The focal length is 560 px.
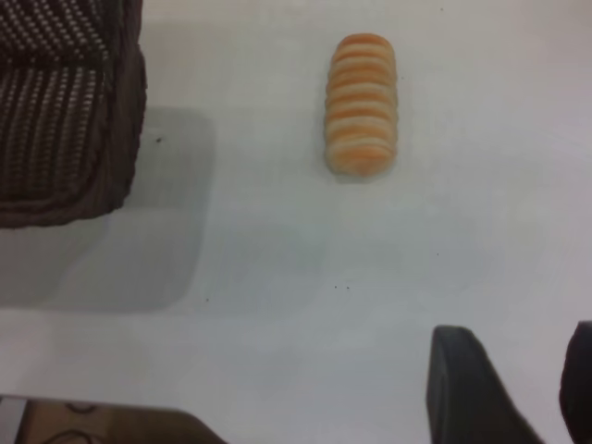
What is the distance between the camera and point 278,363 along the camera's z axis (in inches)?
17.20

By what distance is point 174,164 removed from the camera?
533 mm

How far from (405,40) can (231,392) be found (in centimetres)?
38.1

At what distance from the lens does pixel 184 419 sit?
42.5 cm

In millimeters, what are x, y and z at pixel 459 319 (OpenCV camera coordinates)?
(130, 72, 437)

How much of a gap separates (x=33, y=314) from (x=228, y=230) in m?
0.177

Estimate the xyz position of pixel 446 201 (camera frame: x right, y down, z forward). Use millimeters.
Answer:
(133, -22, 485)

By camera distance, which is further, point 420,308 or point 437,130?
point 437,130

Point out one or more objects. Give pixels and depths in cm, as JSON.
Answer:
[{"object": "bread", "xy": [363, 104], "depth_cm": 47.1}]

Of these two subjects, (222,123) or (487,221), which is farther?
(222,123)

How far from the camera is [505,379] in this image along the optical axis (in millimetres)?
414

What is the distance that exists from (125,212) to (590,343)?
17.73 inches

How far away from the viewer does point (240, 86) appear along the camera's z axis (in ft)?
1.861

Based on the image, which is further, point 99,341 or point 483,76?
point 483,76

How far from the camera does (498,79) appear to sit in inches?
21.17

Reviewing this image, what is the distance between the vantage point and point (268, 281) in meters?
0.470

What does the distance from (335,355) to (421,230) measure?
0.129 m

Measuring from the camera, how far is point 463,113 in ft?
1.721
